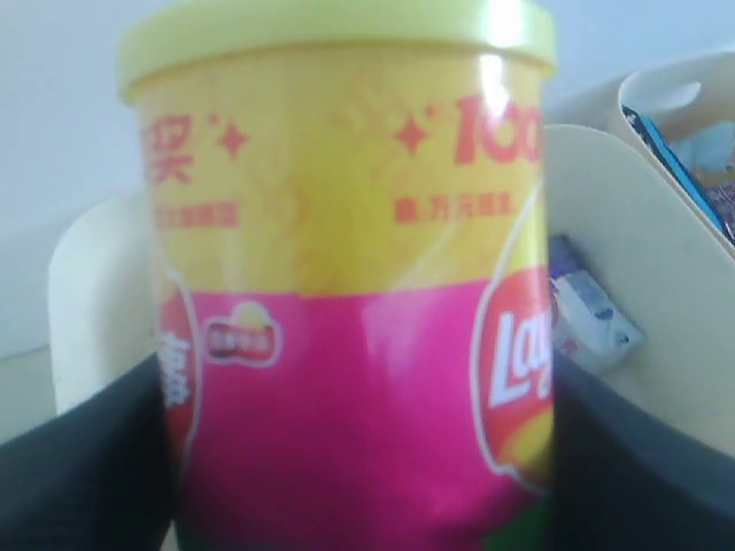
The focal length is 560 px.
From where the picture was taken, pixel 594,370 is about 16.3 inches away.
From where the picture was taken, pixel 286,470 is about 2.6 inches away.
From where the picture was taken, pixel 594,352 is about 15.9 inches away.
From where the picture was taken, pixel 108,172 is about 12.5 inches away.
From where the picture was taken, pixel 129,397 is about 3.5 inches away.
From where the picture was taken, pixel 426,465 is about 2.6 inches away.
